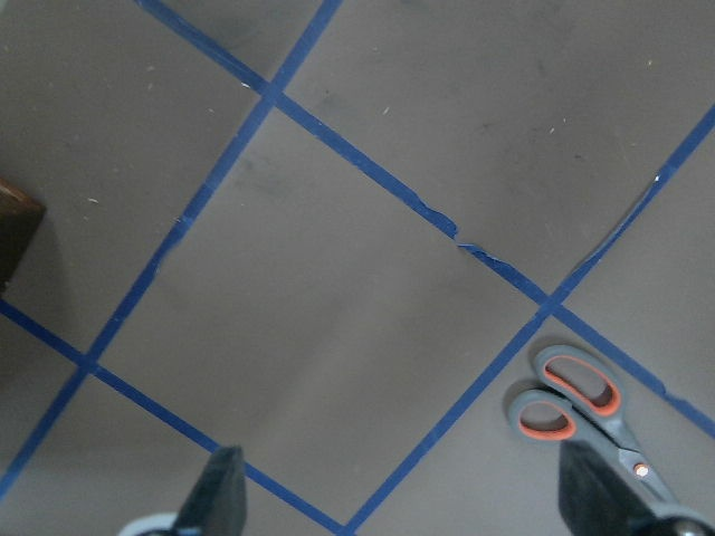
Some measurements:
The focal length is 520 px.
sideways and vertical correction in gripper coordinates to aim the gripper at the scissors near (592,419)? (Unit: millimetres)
right 158 millimetres, down 76 millimetres

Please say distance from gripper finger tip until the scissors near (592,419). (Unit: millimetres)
approx. 280 millimetres

